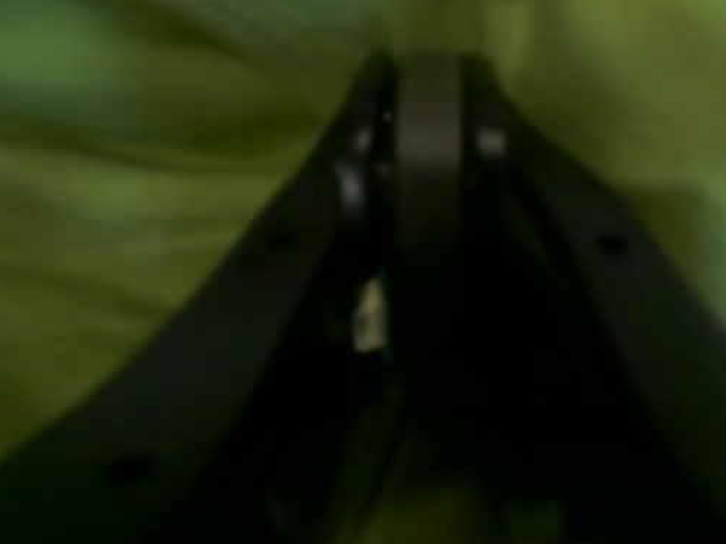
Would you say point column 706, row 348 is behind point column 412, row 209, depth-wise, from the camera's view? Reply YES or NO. NO.
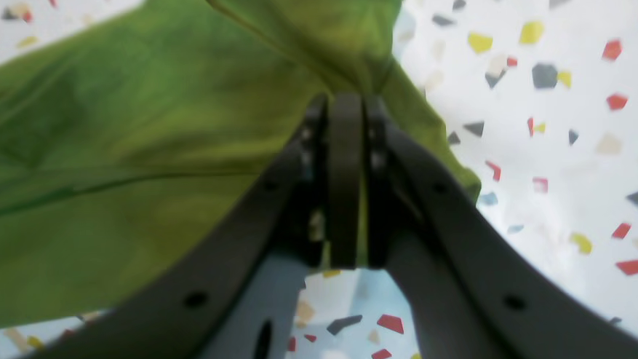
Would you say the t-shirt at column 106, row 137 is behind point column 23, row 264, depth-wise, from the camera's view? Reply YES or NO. NO.
